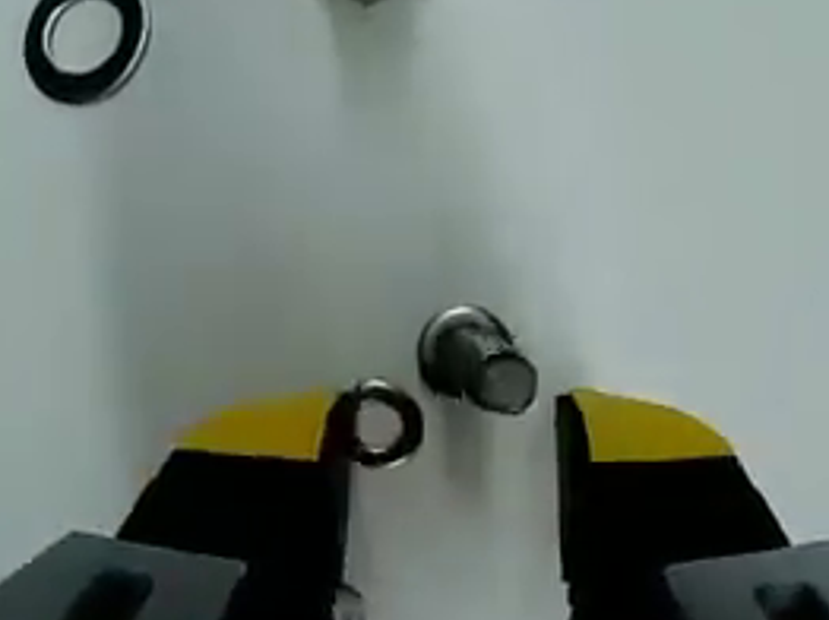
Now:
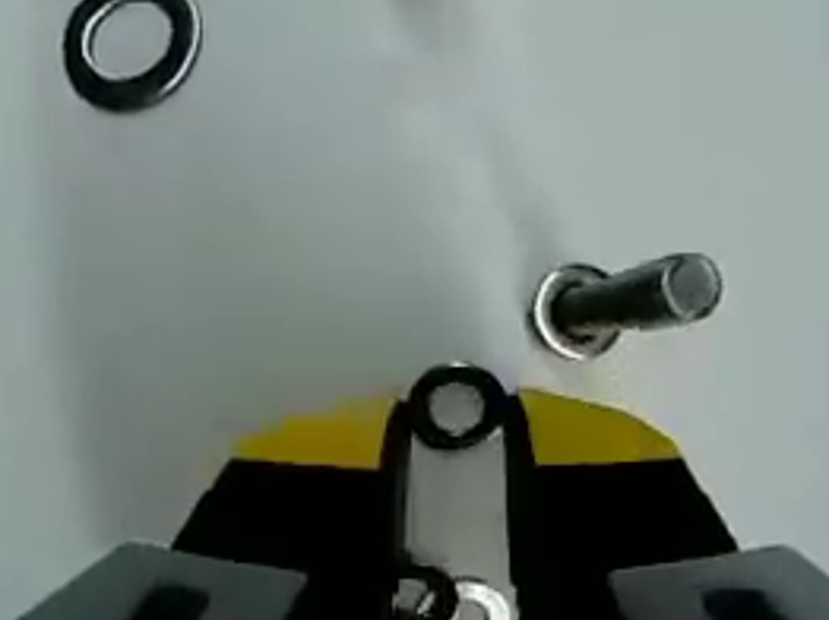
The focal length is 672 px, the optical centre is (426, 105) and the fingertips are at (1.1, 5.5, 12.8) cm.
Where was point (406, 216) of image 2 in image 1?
[324, 231]
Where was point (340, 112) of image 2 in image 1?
[269, 124]
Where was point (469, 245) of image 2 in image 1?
[390, 262]
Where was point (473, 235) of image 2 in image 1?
[395, 253]
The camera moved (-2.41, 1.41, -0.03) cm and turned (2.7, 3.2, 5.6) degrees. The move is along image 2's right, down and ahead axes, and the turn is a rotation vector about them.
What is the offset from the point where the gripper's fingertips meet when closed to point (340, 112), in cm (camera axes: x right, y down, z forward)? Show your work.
Match in image 1: (269, 124)
Lens distortion: small
Without the rotation = (269, 124) rotated by (-2.7, -3.2, -5.6) degrees = (233, 174)
Shift in x = 233 - 340 = -107 px
Pixels from centre = 233 - 426 = -193 px
Depth = (focal length × move right - pixels from centre × move ahead) / shift = (672 × (-2.41) - (-193) × (-0.03)) / (-107) = (-1619.52 - 5.79) / (-107) = -1625.31 / (-107) = 15.2 cm
Right of the camera = (x - centre x) × depth / focal length = (340 - 426) × 15.2 / 672 = -1.9 cm
Down from the camera = (y - centre y) × depth / focal length = (112 - 105) × 15.2 / 672 = 0.2 cm
Offset = (right, down, depth) - fingertips = (-1.9, 0.2, 15.2) - (1.1, 5.5, 12.8) = (-3.0, -5.3, 2.4) cm
If I closed now, would that point be between the fingertips? no
